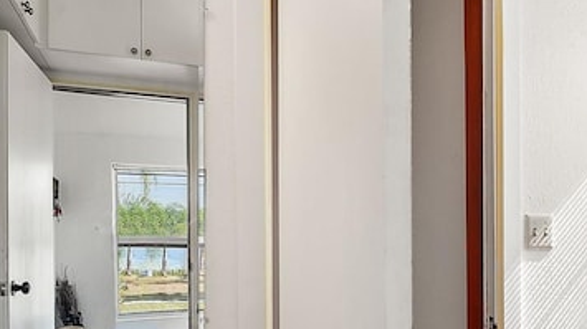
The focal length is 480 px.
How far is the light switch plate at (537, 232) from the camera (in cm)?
145.7
